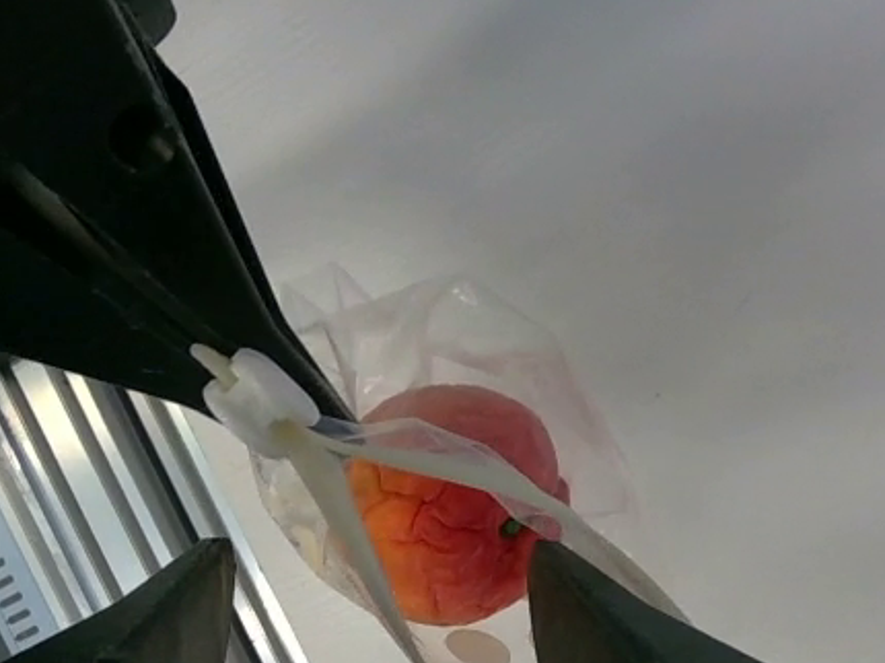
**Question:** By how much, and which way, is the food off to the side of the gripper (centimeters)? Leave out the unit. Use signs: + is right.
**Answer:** 1.8

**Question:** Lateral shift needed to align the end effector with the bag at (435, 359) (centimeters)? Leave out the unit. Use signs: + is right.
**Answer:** 2.5

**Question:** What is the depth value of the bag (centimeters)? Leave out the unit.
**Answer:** 37.7

